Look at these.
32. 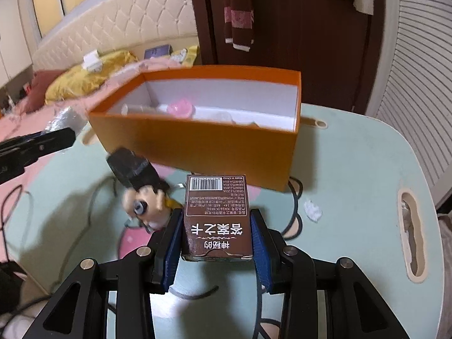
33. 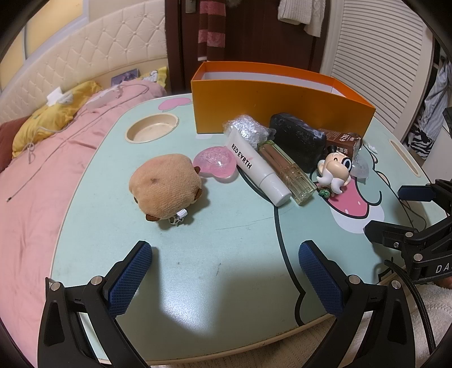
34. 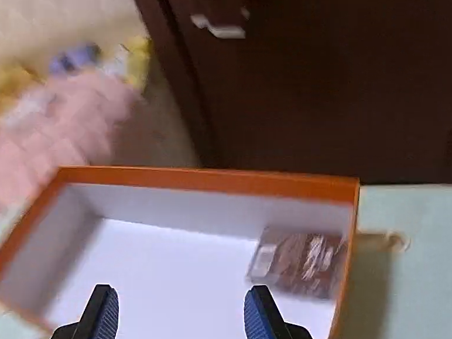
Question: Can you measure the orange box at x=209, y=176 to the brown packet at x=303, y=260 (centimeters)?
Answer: 8.0 cm.

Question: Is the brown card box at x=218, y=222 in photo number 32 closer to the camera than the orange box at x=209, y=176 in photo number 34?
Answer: Yes.

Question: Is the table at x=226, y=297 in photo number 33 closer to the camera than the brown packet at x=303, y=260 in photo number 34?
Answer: Yes.

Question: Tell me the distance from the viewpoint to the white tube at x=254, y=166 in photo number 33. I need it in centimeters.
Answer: 13.9 cm.

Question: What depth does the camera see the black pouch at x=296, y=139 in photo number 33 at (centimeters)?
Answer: 14.6 cm.

